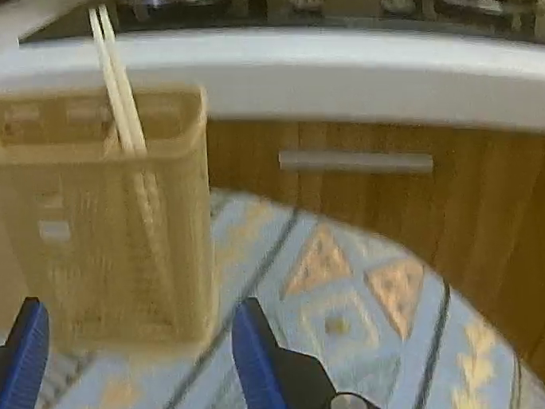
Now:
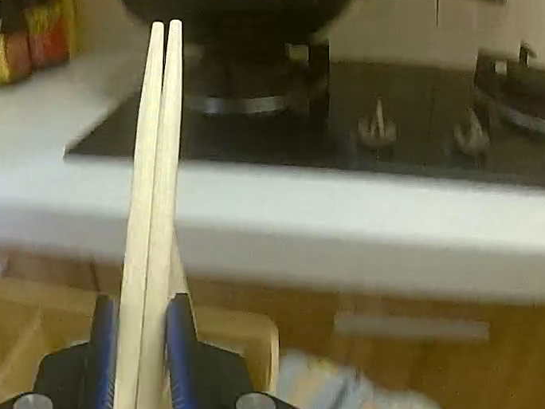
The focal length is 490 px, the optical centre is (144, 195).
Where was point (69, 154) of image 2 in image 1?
[24, 42]
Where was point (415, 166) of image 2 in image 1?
[343, 21]
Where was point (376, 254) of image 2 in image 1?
[309, 80]
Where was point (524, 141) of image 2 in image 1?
[457, 18]
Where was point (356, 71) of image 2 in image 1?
out of view
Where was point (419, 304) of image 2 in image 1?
[360, 136]
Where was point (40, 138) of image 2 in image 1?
out of view
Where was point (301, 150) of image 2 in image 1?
[236, 18]
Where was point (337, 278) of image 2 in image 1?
[276, 109]
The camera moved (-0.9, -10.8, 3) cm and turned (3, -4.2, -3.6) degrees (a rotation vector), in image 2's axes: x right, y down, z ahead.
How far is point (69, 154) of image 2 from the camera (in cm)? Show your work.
In image 1: (24, 42)
Lens distortion: too large to triangulate
Depth by eye ~ 50.5 cm
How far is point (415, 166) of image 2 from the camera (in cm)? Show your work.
In image 1: (343, 21)
Lens distortion: too large to triangulate
Depth by eye ~ 39.1 cm
